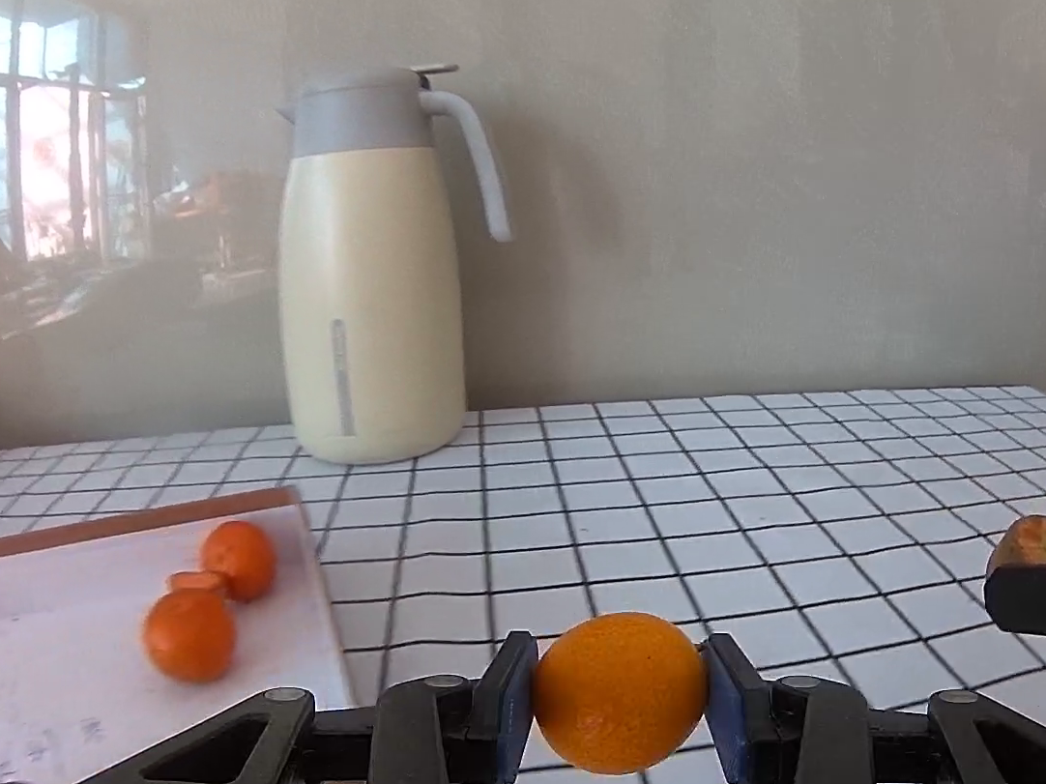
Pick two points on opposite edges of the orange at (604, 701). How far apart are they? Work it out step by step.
Actual size ~ 3.3 cm
Endpoints: (547, 740), (691, 644)
Apparent size = sqrt((691 - 547)**2 + (740 - 644)**2) = 173 px
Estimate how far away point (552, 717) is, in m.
0.129
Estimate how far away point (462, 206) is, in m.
0.550
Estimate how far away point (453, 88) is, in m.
0.518
